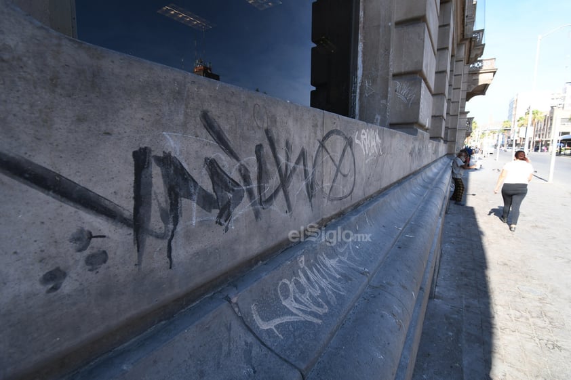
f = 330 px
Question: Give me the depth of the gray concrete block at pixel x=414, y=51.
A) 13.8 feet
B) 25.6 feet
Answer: A

